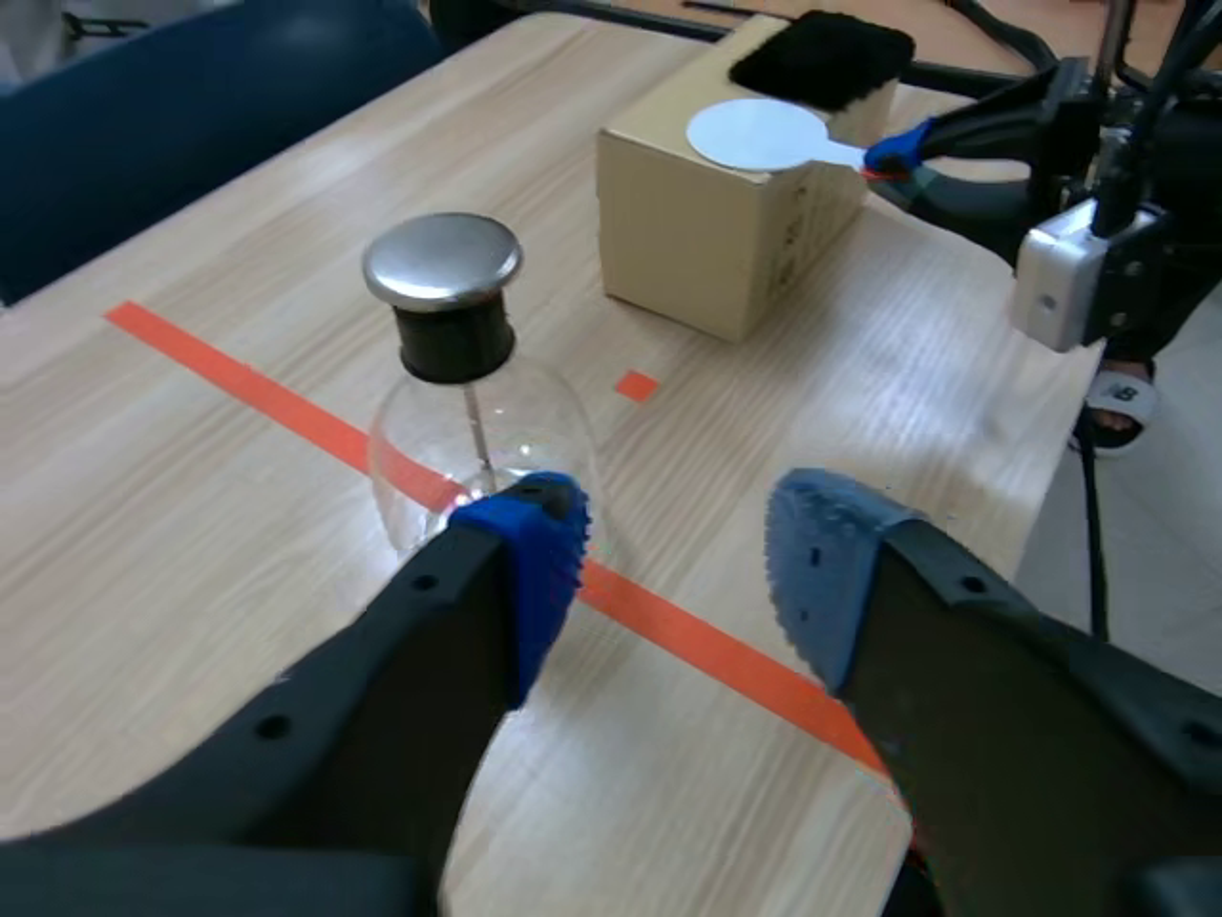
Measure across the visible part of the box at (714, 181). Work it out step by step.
True size ≈ 13.6 cm
Opposite edges: (649, 92), (791, 288)
Apparent size = sqrt((791 - 649)^2 + (288 - 92)^2) = 242 px
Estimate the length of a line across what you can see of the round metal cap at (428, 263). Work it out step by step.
True size ≈ 4.8 cm
Opposite edges: (363, 263), (520, 263)
Apparent size = 520 - 363 = 157 px
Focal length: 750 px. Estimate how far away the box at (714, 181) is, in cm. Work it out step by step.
Distance = focal length * true size / apparent size = 750 * 13.6 / 242 = 42.1 cm
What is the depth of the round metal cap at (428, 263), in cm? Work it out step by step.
Distance = focal length * true size / apparent size = 750 * 4.8 / 157 = 22.9 cm
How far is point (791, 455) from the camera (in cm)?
37.6
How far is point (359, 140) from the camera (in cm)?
60.1
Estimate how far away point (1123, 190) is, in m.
0.23
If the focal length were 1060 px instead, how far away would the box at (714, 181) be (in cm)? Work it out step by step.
Distance = focal length * true size / apparent size = 1060 * 13.6 / 242 = 59.6 cm
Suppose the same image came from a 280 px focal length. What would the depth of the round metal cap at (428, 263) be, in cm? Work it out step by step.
Distance = focal length * true size / apparent size = 280 * 4.8 / 157 = 8.6 cm
